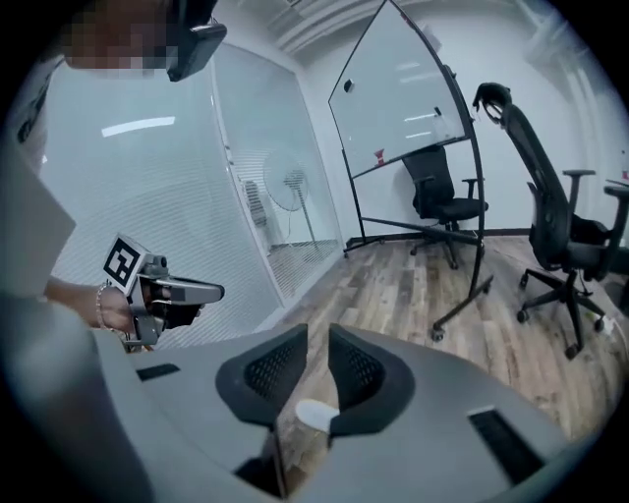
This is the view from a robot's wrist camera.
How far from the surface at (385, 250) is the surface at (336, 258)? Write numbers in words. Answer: Fifty-six centimetres
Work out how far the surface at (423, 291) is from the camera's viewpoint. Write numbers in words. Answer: Eighty-two centimetres
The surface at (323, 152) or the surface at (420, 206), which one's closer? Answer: The surface at (420, 206)
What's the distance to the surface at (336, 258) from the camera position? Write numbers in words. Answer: One hundred sixty-seven centimetres
